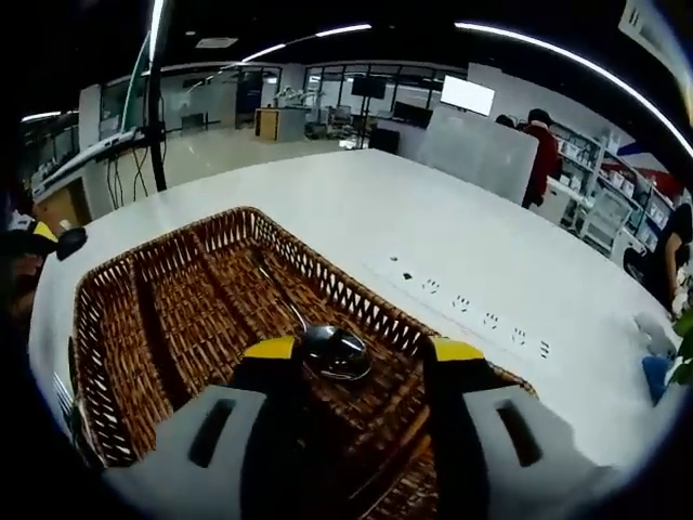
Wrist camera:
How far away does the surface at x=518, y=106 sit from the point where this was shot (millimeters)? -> 2663 mm from the camera.
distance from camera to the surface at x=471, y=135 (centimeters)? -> I'd estimate 73.8 cm.
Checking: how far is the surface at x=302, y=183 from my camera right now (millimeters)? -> About 486 mm.
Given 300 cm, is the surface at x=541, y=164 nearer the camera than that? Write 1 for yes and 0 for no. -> 1
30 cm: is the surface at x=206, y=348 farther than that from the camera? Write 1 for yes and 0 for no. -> 0
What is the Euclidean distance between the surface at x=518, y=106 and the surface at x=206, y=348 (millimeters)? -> approx 4514 mm
